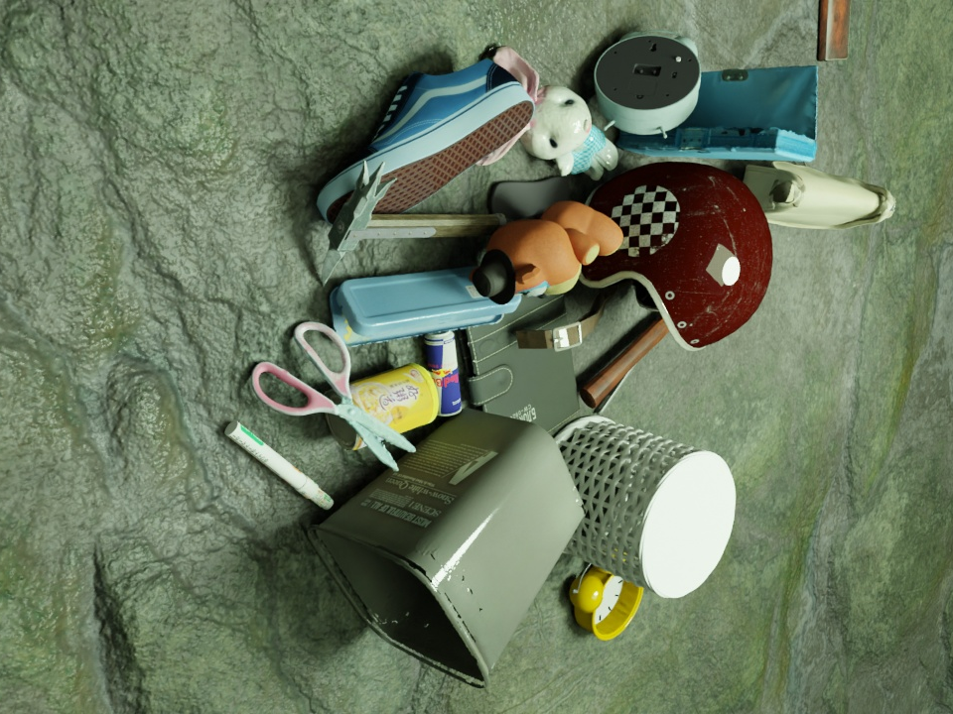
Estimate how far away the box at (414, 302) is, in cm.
95.7
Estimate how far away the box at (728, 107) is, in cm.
108.3
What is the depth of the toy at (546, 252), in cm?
96.4
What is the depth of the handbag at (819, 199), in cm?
132.8
